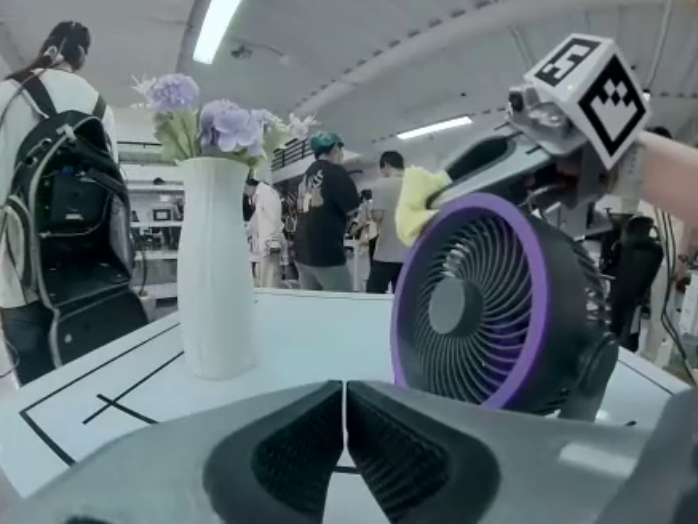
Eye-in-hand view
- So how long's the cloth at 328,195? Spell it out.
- Six hundred fourteen millimetres
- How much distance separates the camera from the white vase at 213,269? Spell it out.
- Two hundred thirty-two millimetres
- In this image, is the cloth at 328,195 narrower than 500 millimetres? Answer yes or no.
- Yes
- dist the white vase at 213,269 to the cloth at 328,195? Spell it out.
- One thousand one hundred ninety-eight millimetres
